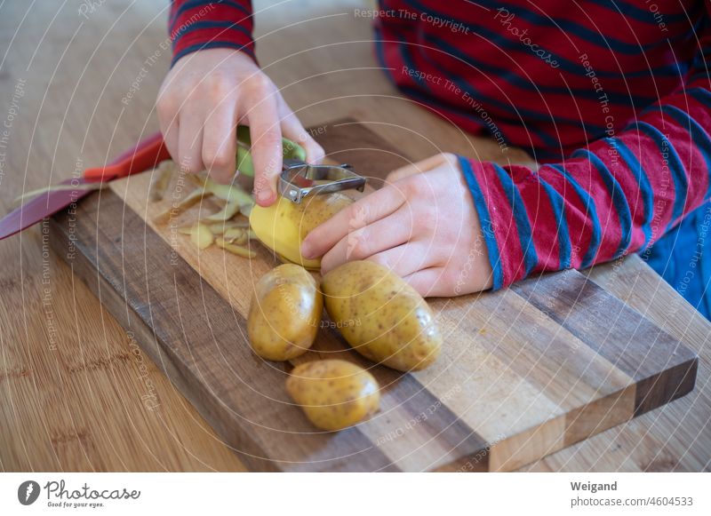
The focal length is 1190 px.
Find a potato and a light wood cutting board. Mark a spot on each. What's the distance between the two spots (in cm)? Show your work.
Potato: at (381, 315), depth: about 69.0 cm
Light wood cutting board: at (425, 417), depth: about 67.7 cm
Gap across the image: about 6.2 cm
Depth gap = 69.0 - 67.7 = 1.3 cm
Distance = sqrt(gap across the image^2 + depth gap^2) = sqrt(6.2^2 + 1.3^2) = 6.3 cm
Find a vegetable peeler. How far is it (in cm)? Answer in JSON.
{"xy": [316, 179], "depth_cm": 80.9}
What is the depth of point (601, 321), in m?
0.738
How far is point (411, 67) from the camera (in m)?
1.021
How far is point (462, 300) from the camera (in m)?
0.759
